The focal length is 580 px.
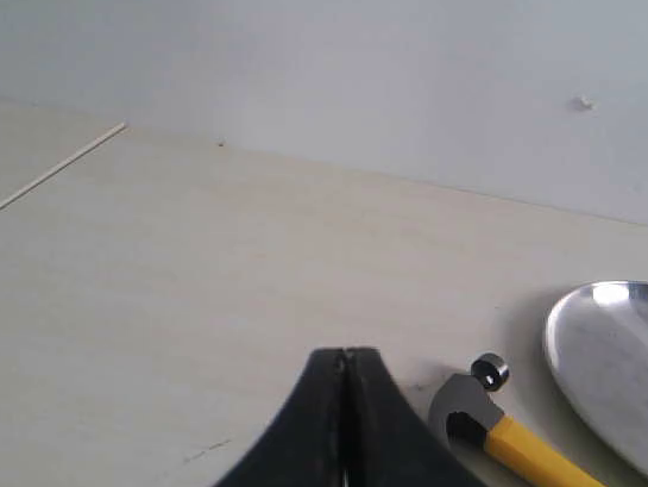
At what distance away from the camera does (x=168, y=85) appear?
2.333 feet

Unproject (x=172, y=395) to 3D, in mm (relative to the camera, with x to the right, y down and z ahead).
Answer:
(-94, 95, 371)

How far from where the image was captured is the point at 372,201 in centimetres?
64.8

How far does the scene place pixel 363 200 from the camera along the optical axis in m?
0.645

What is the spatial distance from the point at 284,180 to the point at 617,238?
37.0 cm

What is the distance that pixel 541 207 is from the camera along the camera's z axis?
0.680 meters

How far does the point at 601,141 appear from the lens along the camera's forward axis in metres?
0.636

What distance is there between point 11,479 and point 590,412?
345 millimetres

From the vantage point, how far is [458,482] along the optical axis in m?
0.071

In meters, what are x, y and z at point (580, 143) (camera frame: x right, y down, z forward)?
(0.284, -0.111, 0.643)

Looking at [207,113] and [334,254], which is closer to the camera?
[334,254]

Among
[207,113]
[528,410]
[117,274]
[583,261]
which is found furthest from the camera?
[207,113]

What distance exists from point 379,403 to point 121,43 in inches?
27.60

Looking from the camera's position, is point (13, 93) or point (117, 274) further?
point (13, 93)

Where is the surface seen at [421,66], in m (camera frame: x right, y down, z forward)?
(0.106, -0.193, 0.635)

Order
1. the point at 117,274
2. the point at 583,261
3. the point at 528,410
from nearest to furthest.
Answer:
the point at 528,410
the point at 117,274
the point at 583,261

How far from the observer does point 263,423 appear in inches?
14.10

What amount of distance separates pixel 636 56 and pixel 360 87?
28.4 cm

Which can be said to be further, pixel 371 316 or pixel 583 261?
pixel 583 261

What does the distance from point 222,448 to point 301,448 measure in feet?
0.919

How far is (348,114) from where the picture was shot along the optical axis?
2.235 ft

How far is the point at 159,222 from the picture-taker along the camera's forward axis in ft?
1.831

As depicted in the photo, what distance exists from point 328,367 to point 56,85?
754 millimetres
